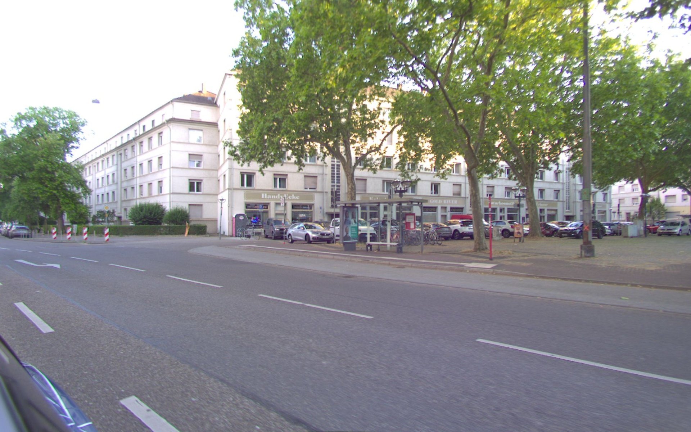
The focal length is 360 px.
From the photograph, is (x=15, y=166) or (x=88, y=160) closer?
(x=15, y=166)

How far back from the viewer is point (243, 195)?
123ft

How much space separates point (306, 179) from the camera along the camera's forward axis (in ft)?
134

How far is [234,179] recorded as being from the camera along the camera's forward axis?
37143 mm

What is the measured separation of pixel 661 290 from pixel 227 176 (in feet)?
115

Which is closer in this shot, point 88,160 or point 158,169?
point 158,169

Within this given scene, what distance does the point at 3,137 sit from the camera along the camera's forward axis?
1709 inches

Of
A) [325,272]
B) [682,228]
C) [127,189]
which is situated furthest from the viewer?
[127,189]

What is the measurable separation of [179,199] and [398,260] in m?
36.0

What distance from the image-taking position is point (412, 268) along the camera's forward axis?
13262 millimetres

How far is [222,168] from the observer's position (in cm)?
4037

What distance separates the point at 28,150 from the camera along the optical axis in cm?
4582

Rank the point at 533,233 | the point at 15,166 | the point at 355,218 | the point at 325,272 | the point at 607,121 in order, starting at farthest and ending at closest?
the point at 15,166 → the point at 533,233 → the point at 607,121 → the point at 355,218 → the point at 325,272

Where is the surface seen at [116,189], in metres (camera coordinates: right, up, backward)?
(-36.83, 4.03, -59.18)

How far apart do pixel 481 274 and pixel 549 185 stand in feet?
184

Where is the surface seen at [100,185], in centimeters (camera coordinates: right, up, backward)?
(-4417, 517, -6633)

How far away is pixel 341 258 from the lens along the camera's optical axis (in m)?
15.9

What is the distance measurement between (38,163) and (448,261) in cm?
5280

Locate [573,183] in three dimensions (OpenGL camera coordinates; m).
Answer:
(40.02, 5.14, -61.47)

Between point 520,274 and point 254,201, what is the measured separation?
30.8 meters

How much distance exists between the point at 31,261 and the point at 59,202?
39847 mm

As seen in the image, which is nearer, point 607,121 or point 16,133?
point 607,121

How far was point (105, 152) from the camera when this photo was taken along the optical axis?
65349 millimetres
